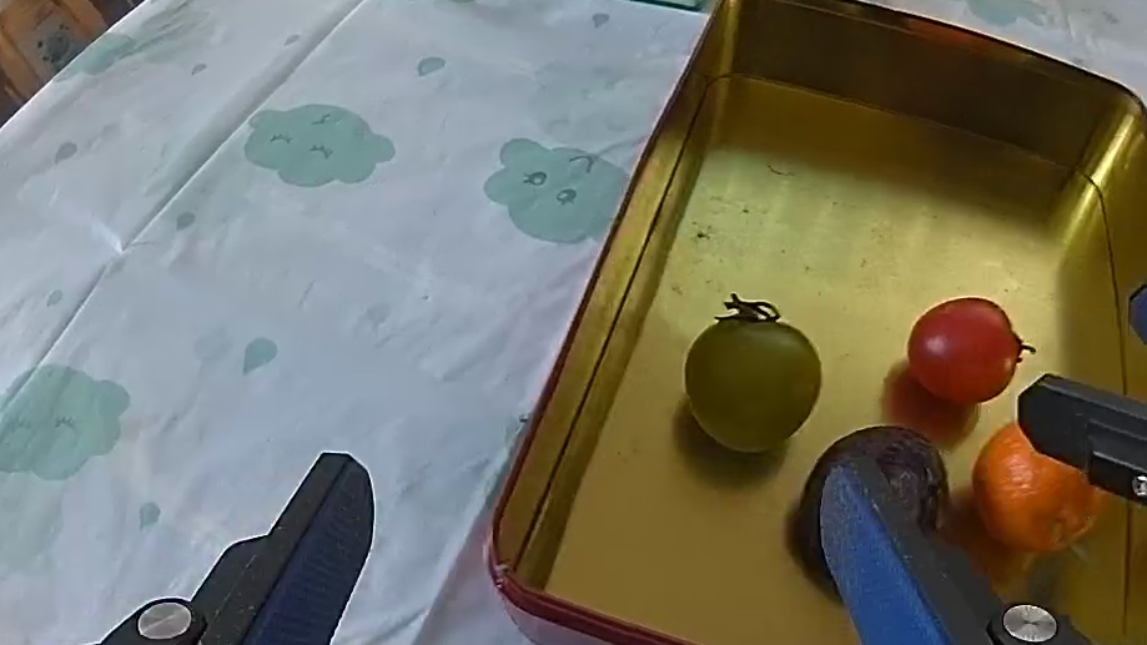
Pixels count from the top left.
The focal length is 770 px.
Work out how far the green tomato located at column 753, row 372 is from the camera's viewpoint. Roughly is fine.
About 194 millimeters

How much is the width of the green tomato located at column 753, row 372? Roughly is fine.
About 37 millimeters

